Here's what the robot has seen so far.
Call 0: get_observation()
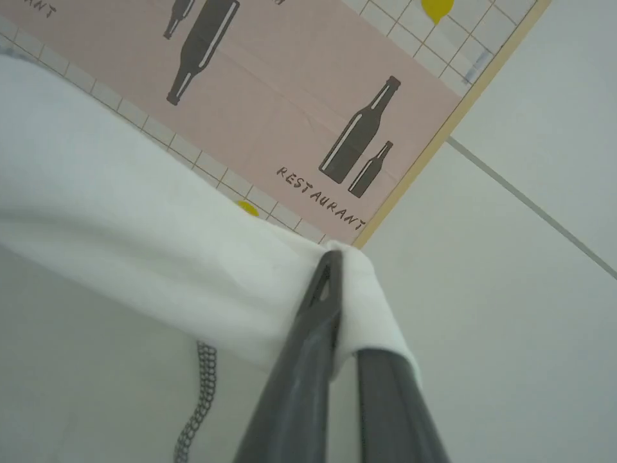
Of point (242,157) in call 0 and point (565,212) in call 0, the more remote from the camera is point (565,212) in call 0.
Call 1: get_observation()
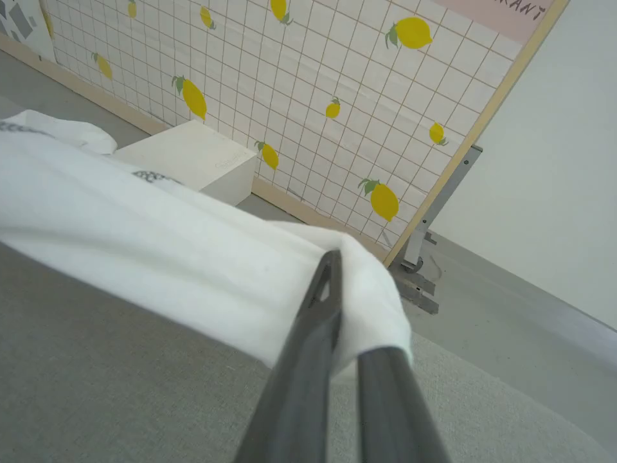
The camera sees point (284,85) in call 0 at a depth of 49cm.
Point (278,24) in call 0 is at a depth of 46cm.
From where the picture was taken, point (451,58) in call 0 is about 46cm away.
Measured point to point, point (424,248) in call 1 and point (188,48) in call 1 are 88cm apart.
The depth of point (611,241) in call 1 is 74cm.
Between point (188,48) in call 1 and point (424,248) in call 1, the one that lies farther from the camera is point (424,248) in call 1.
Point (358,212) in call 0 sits 54cm from the camera.
